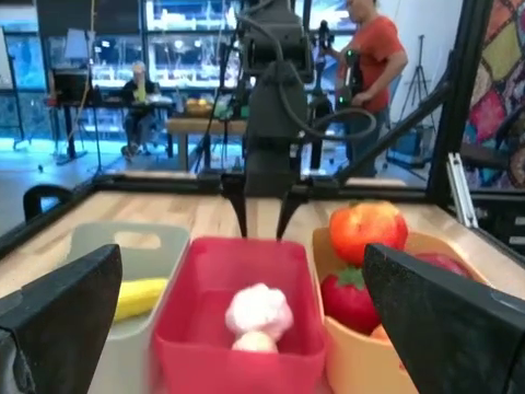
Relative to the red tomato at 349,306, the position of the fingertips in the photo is higher.
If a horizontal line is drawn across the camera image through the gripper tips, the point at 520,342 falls below it.
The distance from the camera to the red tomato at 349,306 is 12.7 in.
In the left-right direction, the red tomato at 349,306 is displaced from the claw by 4.6 in right.
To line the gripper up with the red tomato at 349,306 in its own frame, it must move 5.7 in down.
